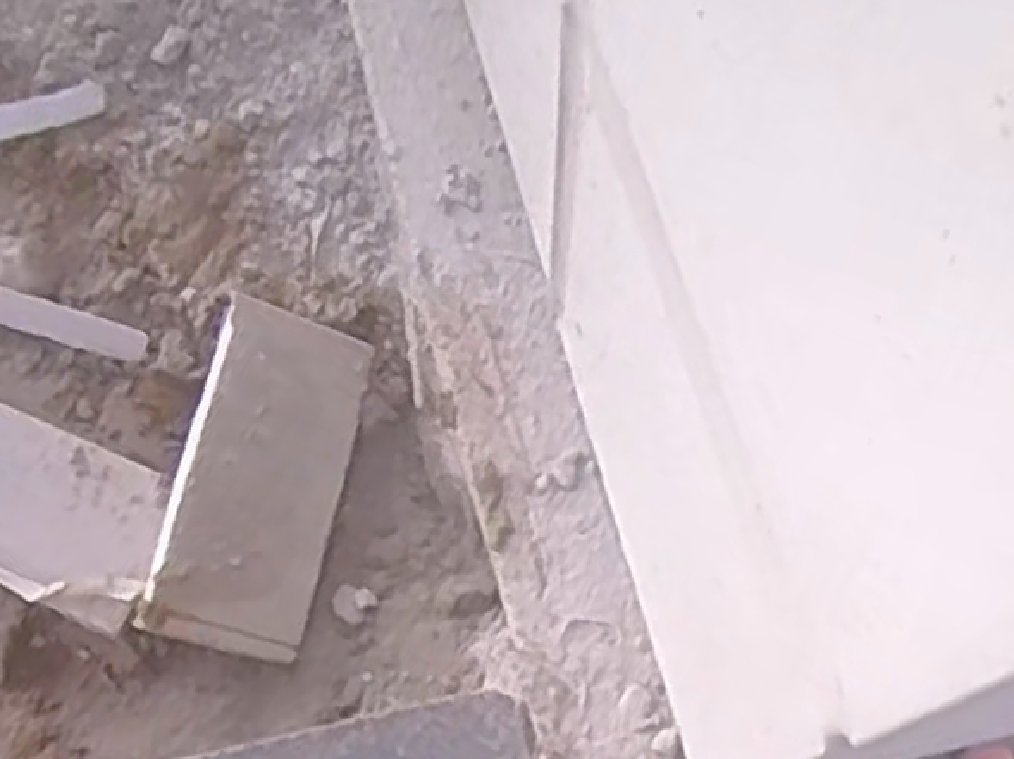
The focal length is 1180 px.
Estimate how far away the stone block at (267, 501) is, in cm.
55.0
